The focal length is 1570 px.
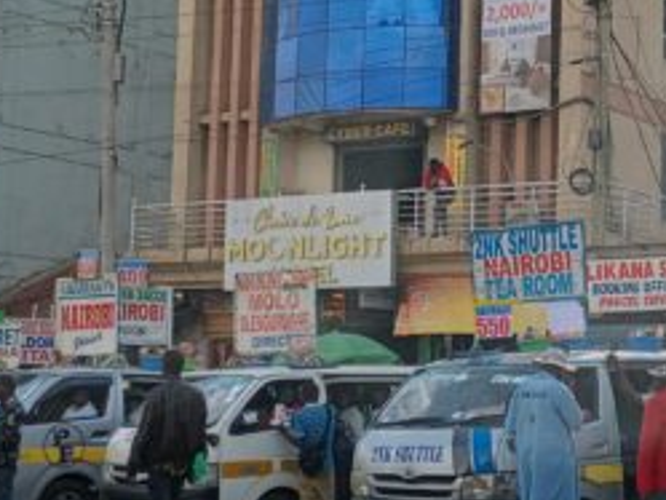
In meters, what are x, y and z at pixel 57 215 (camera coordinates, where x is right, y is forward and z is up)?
(-7.46, 43.87, 0.95)

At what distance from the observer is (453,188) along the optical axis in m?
30.1

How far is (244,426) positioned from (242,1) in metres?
20.5

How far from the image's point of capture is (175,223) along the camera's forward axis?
34941mm

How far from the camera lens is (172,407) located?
43.1 feet

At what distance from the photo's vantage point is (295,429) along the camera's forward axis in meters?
14.7

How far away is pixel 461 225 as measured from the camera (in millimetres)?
29935

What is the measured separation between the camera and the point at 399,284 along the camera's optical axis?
29956mm

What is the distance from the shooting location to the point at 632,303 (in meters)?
19.7

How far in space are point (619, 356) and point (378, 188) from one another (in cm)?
1869

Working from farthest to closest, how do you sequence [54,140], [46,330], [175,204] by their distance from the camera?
[54,140] → [175,204] → [46,330]

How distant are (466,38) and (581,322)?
13.4 metres

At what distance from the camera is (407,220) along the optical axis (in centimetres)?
3076

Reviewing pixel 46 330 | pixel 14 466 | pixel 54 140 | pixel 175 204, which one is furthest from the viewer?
pixel 54 140

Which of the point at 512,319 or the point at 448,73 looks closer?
the point at 512,319

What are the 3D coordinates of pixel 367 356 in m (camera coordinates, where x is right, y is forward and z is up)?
(0.53, 23.55, -1.60)

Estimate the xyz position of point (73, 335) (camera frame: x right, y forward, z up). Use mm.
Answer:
(-3832, 23924, -1273)

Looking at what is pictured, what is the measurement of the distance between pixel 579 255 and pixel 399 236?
11.5m

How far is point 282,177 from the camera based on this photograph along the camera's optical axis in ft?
111

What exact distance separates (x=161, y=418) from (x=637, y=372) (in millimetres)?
4220

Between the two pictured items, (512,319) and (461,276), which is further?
(461,276)

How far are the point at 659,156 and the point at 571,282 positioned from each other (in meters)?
13.1
